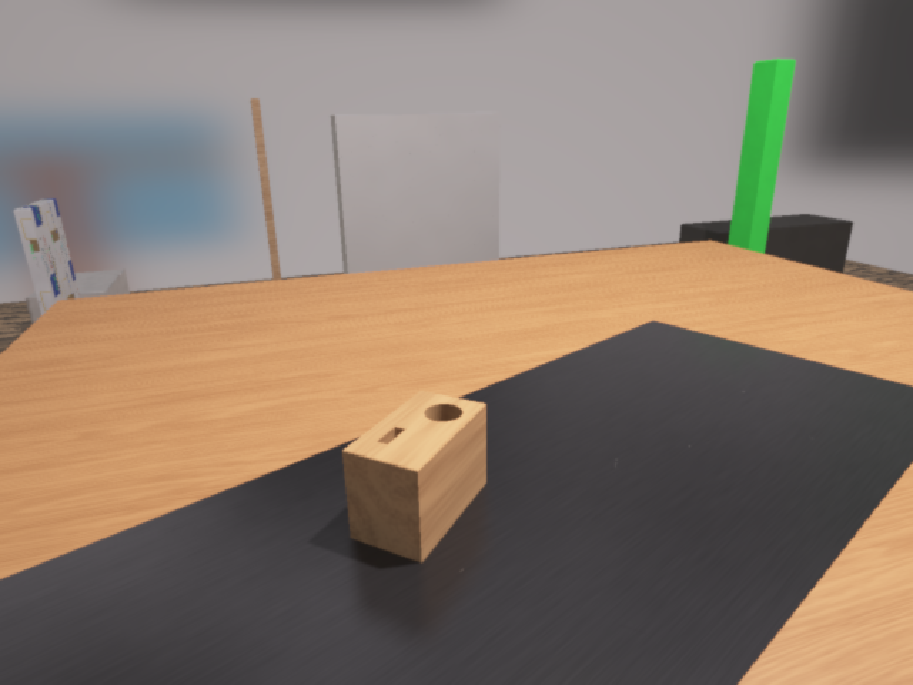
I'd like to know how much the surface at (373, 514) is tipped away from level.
Approx. 90 deg.
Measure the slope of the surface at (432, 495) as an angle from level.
Approx. 90 deg.
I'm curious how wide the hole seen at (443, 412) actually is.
Approx. 2.2 centimeters.
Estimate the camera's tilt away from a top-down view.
Approx. 70 deg.
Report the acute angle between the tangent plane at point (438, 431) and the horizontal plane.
Approx. 0 deg.
